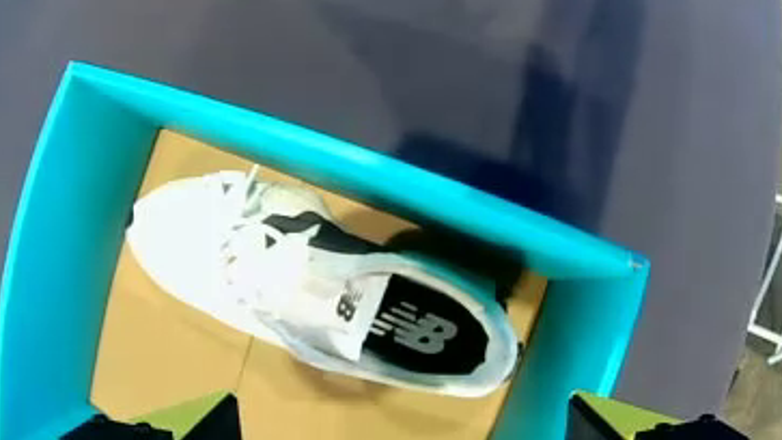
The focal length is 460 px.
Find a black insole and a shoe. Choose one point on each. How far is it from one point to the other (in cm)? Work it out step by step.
Black insole: at (425, 333), depth ≈ 30.5 cm
Shoe: at (248, 249), depth ≈ 27.1 cm
Offset across the image ≈ 12.5 cm
Depth offset = 30.5 - 27.1 = 3.4 cm
Straight-line distance = √(offset across the image² + depth offset²) = √(12.5² + 3.4²) = 13.0 cm
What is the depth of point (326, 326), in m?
0.248
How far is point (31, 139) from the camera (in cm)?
35.9
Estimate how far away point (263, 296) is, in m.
0.257
